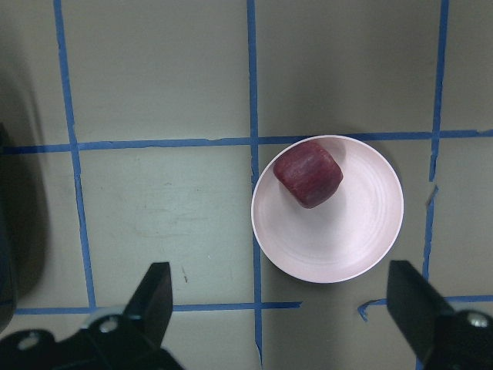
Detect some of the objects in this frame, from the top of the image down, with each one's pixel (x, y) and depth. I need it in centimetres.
1. dark red block: [308, 171]; 40.6 cm
2. pink plate: [340, 239]; 49.6 cm

